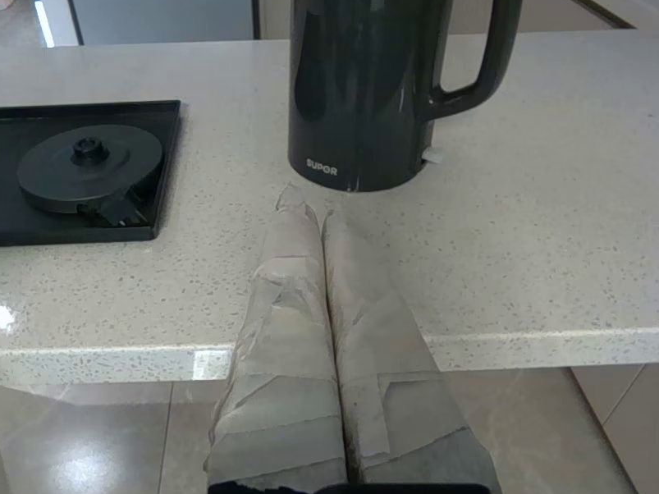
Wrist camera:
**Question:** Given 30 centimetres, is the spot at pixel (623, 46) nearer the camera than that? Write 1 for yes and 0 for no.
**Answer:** 0

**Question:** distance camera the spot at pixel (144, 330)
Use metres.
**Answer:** 0.352 metres

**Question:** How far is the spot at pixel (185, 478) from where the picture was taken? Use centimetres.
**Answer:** 117.8 centimetres

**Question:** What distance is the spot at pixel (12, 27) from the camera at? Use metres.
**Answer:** 3.356 metres

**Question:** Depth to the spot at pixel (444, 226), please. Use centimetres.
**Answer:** 46.0 centimetres

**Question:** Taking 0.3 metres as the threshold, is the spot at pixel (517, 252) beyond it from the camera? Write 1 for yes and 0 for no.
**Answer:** 1

